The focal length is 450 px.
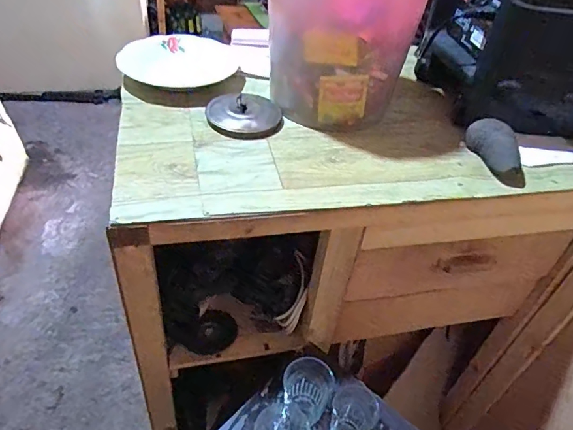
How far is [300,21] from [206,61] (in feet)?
0.991

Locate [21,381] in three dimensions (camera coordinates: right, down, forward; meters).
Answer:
(-0.858, 0.541, 1.453)

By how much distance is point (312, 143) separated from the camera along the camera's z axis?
0.704 m

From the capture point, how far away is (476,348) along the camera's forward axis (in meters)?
1.097

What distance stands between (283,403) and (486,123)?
53.1 cm

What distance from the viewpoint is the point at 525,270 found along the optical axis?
0.836 metres

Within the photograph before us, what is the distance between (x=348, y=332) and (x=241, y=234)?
0.355m

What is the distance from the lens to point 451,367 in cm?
115.8

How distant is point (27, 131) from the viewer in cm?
247.4

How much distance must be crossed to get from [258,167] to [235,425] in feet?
1.264

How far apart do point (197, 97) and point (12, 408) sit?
1.244m

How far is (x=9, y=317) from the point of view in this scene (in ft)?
5.296

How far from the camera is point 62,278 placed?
1.743 m

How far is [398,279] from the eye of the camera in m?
0.763

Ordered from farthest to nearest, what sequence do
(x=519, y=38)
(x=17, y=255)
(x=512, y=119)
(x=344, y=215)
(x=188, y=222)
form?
(x=17, y=255), (x=512, y=119), (x=519, y=38), (x=344, y=215), (x=188, y=222)

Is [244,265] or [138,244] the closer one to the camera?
[138,244]

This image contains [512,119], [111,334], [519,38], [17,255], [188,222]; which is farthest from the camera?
[17,255]

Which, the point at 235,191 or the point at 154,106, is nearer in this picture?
the point at 235,191

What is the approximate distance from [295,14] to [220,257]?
0.385m

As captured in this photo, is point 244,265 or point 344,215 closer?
point 344,215

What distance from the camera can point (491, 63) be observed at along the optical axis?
70.6 cm

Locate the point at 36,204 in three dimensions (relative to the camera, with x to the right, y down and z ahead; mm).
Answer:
(-1114, -45, 2000)

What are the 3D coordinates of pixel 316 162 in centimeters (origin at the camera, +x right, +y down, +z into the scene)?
(4.4, -7.8, 66.8)
